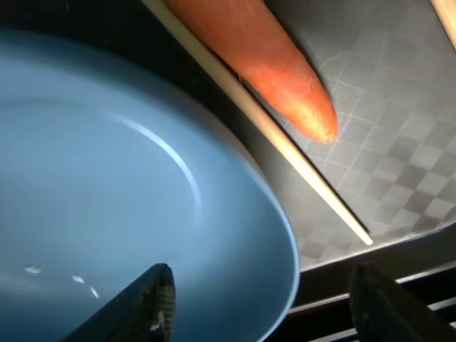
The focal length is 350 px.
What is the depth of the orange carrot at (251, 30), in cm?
12.9
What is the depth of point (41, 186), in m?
0.16
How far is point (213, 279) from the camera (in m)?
0.17
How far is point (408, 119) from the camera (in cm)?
15.7
